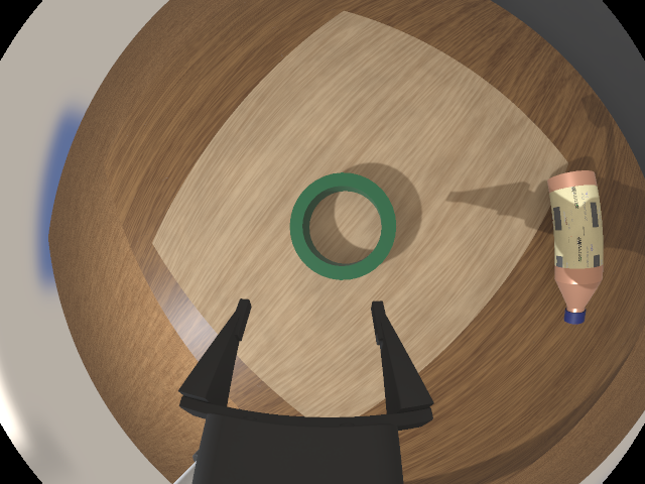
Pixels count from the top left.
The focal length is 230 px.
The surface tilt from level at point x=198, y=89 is 0°.
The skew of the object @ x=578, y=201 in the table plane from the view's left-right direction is 85°.
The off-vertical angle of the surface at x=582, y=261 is 46°.
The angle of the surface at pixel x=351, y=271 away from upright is 89°.
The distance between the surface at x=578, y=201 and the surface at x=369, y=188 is 9.0 in.
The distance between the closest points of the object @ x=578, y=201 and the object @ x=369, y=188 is 7.5 in.
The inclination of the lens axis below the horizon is 77°.
